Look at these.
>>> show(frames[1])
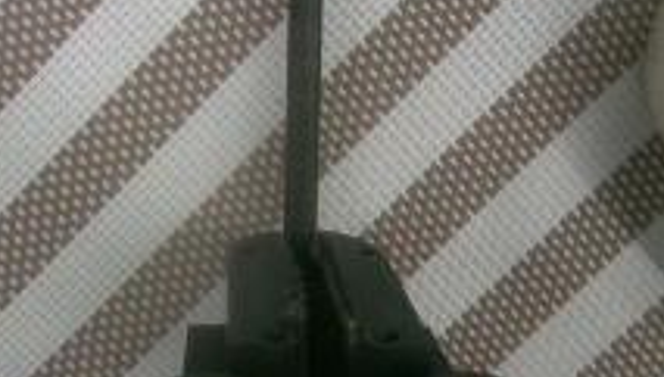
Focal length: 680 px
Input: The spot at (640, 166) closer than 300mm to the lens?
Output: Yes
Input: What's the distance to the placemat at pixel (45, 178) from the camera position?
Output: The camera is 107mm from the placemat at pixel (45, 178).
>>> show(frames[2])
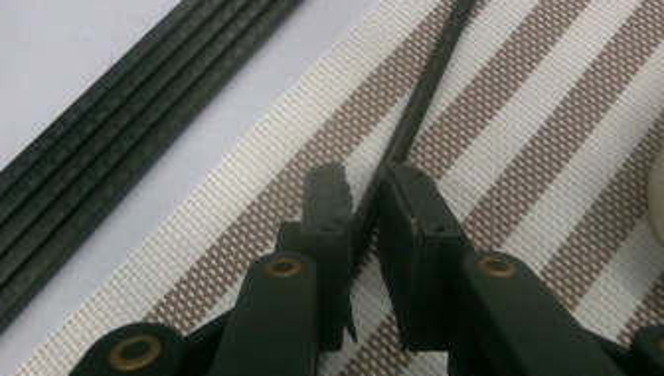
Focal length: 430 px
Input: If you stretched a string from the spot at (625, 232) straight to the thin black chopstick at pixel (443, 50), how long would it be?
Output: The distance is about 68mm.
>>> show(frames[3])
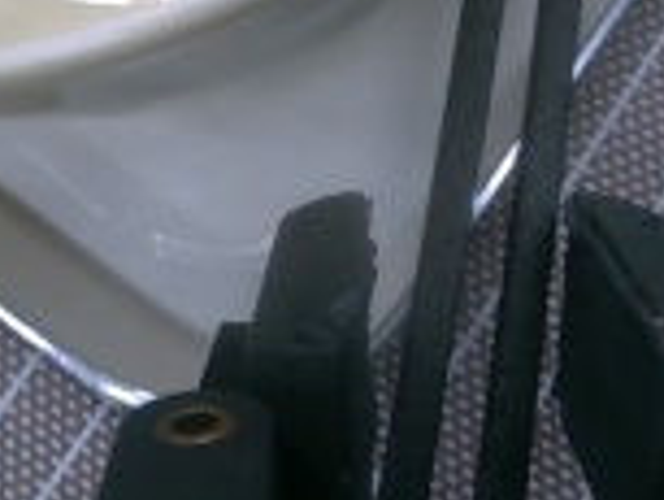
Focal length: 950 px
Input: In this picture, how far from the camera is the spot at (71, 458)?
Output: Somewhere near 140mm.
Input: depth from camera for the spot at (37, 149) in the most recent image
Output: 145mm from the camera.
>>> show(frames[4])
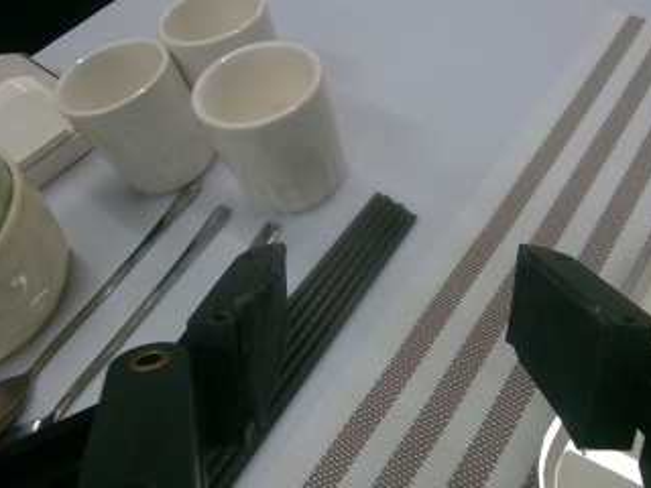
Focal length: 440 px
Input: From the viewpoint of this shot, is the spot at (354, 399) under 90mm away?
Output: No
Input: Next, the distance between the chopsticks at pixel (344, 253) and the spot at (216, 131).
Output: About 85mm apart.
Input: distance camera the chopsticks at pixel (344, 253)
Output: About 228mm.
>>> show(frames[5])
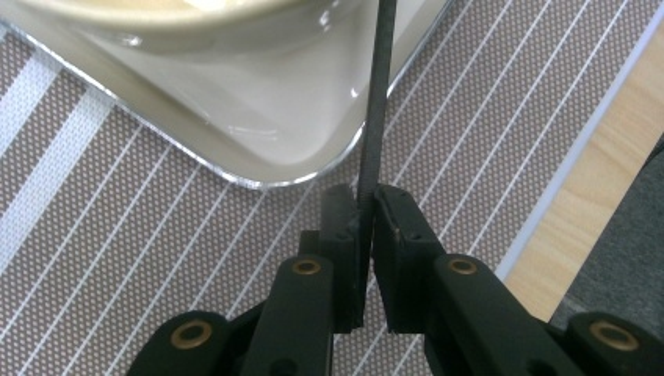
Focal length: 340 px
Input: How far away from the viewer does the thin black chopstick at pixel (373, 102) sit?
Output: Close to 91mm.
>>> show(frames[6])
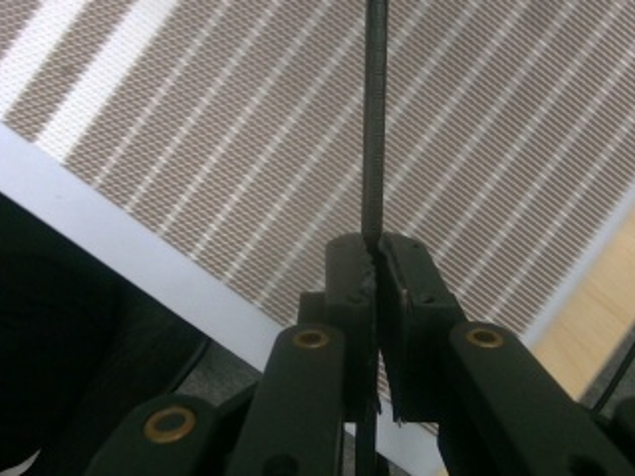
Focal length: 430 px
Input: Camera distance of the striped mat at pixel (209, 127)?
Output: It's about 138mm away.
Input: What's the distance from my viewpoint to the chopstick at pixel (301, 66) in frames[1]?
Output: I'd say 110mm.
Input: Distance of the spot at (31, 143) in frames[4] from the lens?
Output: Around 328mm.
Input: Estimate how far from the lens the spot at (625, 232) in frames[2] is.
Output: I'd estimate 113mm.
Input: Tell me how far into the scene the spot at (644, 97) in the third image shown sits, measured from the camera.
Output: Roughly 140mm from the viewpoint.
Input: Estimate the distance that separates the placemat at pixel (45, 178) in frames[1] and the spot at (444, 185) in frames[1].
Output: They're about 67mm apart.
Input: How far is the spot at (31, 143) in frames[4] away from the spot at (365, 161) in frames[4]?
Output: I'd say 241mm.
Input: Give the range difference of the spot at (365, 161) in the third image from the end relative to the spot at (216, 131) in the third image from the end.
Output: Roughly 59mm farther from the camera.
